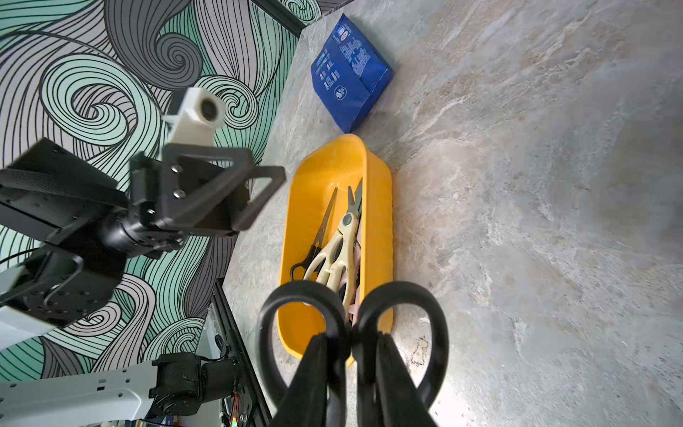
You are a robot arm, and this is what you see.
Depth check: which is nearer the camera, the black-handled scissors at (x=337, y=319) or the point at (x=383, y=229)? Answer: The black-handled scissors.
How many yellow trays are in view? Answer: One yellow tray
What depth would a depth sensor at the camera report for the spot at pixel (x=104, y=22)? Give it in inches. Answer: 19.0 inches.
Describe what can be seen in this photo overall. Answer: A yellow tray holding scissors and cream-coloured shears sits on a grey marbled surface, with a blue packet nearby. Black loops and dark gripper fingers are at the bottom edge, and a black-and-white robot arm is on the left. Behind it is a backdrop with a swirling pattern in green, grey and black.
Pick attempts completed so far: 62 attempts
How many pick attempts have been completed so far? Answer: 62 attempts have been completed so far.
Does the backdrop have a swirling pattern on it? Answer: Yes, it is covered in swirls.
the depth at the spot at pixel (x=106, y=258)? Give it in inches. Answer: 9.6 inches.
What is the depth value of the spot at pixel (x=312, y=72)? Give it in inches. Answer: 17.5 inches.
